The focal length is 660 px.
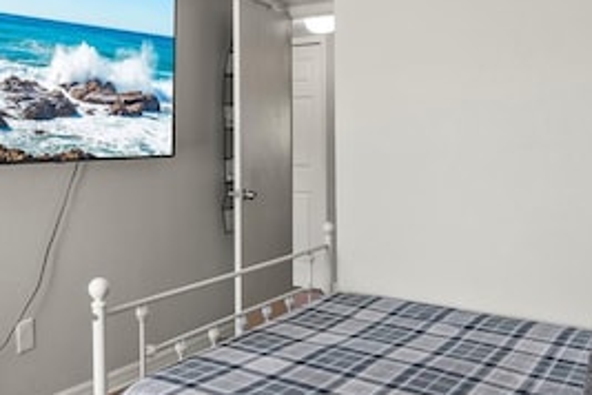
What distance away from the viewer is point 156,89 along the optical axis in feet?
10.1

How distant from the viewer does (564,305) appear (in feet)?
8.48

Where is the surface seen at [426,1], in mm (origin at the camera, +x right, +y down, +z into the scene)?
(540, -829, 2720)

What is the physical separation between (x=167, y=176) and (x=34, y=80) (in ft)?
3.56

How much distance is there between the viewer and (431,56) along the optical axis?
2.74 meters

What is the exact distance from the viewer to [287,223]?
13.7 ft

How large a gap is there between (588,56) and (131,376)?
2.42 metres

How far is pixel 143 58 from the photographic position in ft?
9.73

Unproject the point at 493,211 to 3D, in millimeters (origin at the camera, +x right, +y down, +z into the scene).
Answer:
(767, 43, 2671)

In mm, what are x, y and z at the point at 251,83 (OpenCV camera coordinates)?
(-246, -623, 3470)

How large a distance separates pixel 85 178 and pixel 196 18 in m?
1.17

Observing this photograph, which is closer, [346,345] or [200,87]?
[346,345]

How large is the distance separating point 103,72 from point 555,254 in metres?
1.96

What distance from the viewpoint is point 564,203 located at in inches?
100

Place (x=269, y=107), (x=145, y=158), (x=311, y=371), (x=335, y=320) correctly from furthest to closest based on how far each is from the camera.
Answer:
(x=269, y=107) > (x=145, y=158) > (x=335, y=320) > (x=311, y=371)

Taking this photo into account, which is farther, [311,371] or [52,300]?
[52,300]

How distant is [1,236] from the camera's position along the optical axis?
2612 millimetres

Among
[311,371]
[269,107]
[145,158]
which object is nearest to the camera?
[311,371]

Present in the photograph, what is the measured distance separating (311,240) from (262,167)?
4.83ft

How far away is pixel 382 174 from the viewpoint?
2.90 meters

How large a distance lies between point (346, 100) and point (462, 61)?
21.0 inches

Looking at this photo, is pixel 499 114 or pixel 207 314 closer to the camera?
pixel 499 114

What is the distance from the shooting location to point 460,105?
269cm
